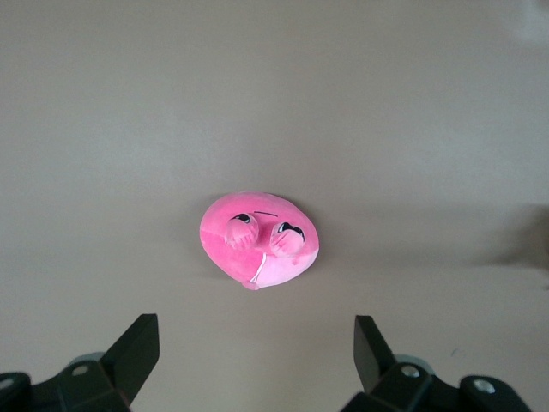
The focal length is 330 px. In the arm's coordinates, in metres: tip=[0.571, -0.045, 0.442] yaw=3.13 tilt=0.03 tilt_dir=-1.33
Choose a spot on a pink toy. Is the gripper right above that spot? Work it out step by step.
Pink toy: pixel (256, 235)
Going straight down, the gripper lands at: (271, 243)
Gap right in the image: about -0.019 m
Gap up in the image: about 0.011 m
Image right, in the arm's axes = (cos(yaw), sin(yaw)) = (cos(3.13), sin(3.13)) = (-1.000, 0.012)
Image up, in the arm's axes = (-sin(yaw), cos(yaw)) = (-0.012, -1.000)
Move = gap right * image right + gap up * image up = -0.019 * (-1.000, 0.012) + 0.011 * (-0.012, -1.000) = (0.019, -0.011) m
New position = tip + move = (0.571, -0.045) + (0.019, -0.011) = (0.590, -0.056) m
Distance to move = sqrt(0.019^2 + (-0.011)^2) = 0.022 m
Lined up (within 0.02 m)? 0.022 >= 0.02, so no
